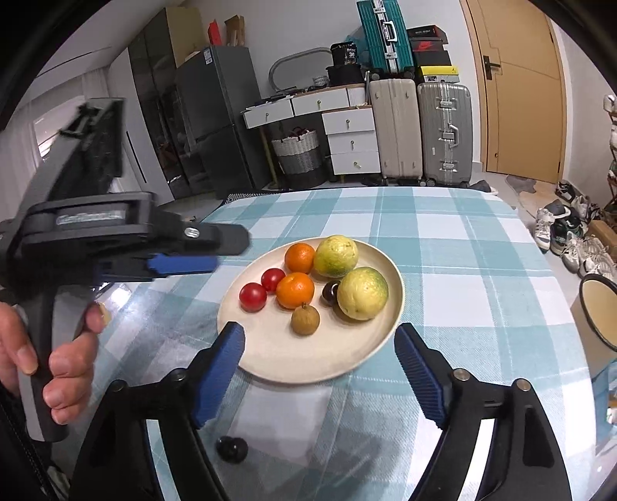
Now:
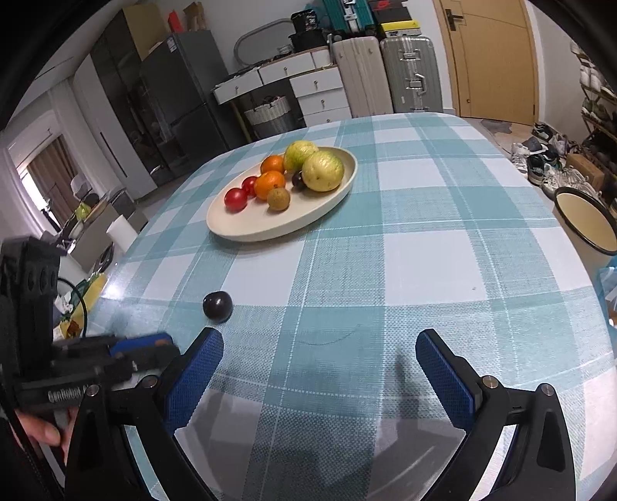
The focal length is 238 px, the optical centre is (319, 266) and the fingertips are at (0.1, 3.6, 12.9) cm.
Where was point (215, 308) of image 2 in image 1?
[231, 455]
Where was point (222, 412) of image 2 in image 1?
out of view
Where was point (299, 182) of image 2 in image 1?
[332, 298]
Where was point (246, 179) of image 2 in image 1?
[267, 270]
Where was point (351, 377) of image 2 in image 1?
out of view
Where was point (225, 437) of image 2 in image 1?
out of view
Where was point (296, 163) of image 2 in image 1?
[330, 268]
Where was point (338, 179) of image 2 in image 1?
[380, 310]
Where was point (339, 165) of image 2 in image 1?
[384, 295]
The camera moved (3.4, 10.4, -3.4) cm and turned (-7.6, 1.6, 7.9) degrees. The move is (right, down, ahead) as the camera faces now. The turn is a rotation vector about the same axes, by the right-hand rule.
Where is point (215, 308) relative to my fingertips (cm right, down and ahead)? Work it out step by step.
Same point in image 1: (231, 455)
Lens distortion: too large to triangulate
Depth ≈ 18.4 cm
Right of the camera ≈ -8.8 cm
Down from the camera ≈ 3.5 cm
From the fingertips = (right, down, depth) − fingertips = (-8.8, 3.5, 18.4) − (0.1, 3.6, 12.9) = (-8.9, -0.1, 5.5) cm
Would the fingertips close on that exact spot? no
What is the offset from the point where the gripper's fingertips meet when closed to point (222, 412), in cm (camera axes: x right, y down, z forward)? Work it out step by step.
Same point in image 1: out of view, so can't triangulate
Depth ≈ 13.8 cm
Right of the camera ≈ -7.0 cm
Down from the camera ≈ 10.6 cm
From the fingertips = (right, down, depth) − fingertips = (-7.0, 10.6, 13.8) − (0.1, 3.6, 12.9) = (-7.1, 7.0, 0.9) cm
Would the fingertips close on that exact spot? no
